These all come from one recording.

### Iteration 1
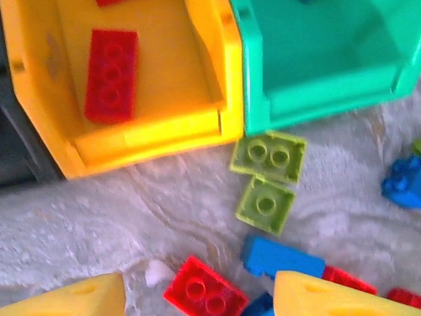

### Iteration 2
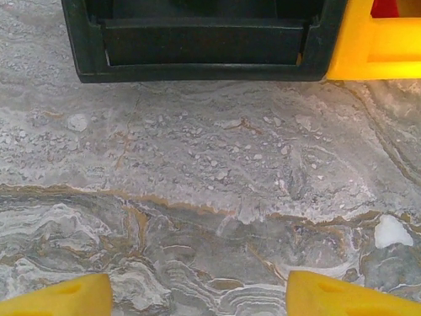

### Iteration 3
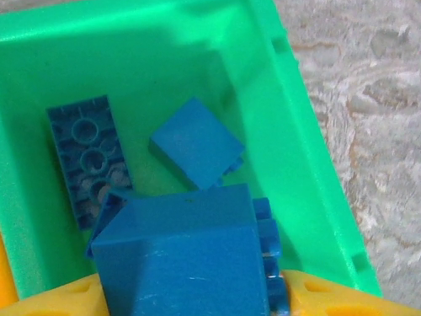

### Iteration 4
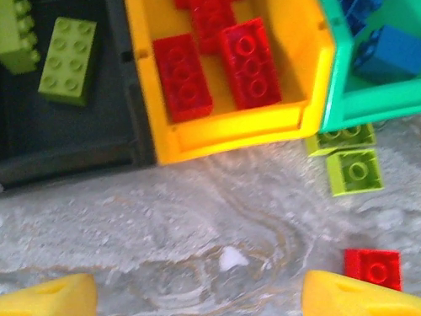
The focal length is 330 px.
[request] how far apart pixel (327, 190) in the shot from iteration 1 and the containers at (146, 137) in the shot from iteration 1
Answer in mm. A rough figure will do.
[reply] Around 140 mm.
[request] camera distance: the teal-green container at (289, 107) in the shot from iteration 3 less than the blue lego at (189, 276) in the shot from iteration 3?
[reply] no
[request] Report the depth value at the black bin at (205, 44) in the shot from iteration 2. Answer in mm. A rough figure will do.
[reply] The depth is 153 mm.
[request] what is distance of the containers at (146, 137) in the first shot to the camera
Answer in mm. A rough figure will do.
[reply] The depth is 207 mm.
